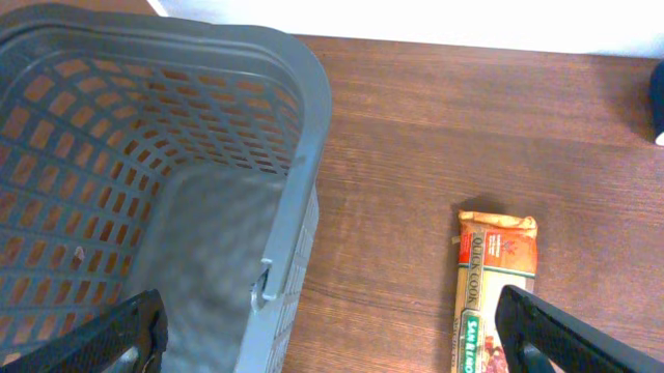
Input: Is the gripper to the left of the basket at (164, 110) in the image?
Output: No
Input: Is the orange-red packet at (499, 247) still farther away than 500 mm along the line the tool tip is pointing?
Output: No
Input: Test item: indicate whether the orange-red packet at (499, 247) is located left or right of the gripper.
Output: right
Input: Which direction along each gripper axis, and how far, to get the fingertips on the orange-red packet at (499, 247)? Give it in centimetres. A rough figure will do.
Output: right by 20, down by 17, forward by 26
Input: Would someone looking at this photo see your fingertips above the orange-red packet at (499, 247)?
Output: No
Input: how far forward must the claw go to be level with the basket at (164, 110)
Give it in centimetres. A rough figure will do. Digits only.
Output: 29
